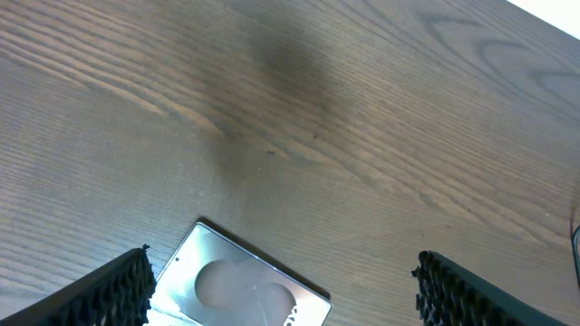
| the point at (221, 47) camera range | 32.1 cm |
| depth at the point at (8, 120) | 25.9 cm |
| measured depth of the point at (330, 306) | 30.1 cm |
